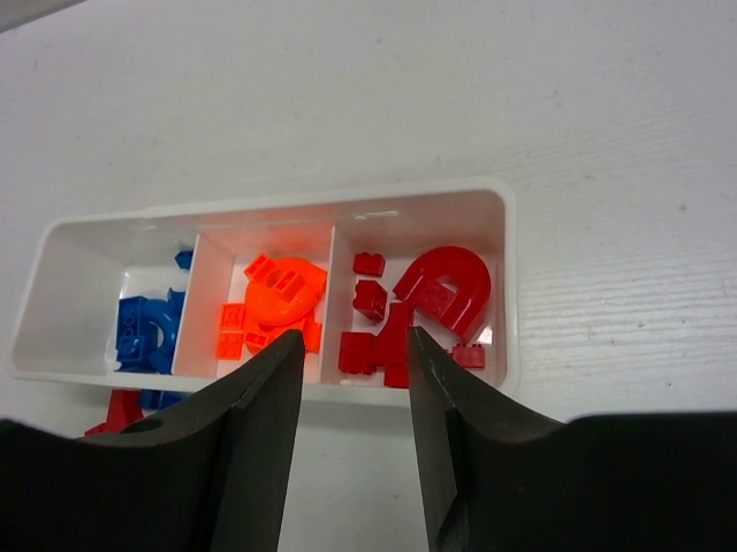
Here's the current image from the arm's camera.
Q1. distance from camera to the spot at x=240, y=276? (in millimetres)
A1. around 292 mm

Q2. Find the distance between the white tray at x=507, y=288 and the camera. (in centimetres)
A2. around 18.1 cm

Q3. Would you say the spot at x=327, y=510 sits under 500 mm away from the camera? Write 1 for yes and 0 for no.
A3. 1

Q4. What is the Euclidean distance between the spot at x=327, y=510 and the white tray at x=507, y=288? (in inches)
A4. around 6.0 in

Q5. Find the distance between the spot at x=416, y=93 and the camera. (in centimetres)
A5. around 29.9 cm

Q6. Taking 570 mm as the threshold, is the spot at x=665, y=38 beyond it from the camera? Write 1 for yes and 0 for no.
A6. 0

